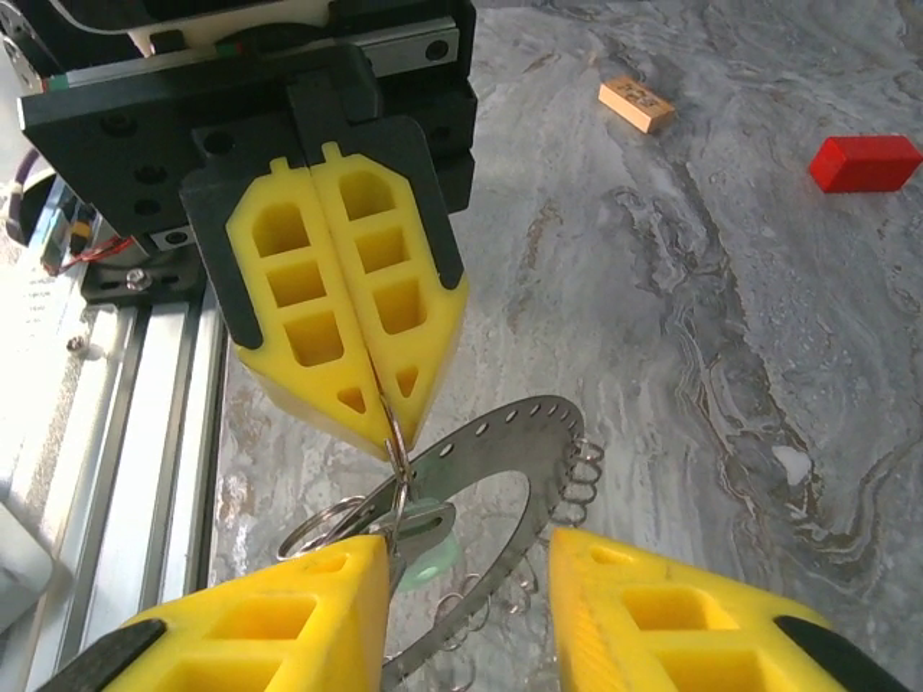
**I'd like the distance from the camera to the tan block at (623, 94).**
Maybe 46.5 centimetres.

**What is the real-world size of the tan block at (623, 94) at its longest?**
close to 6.3 centimetres

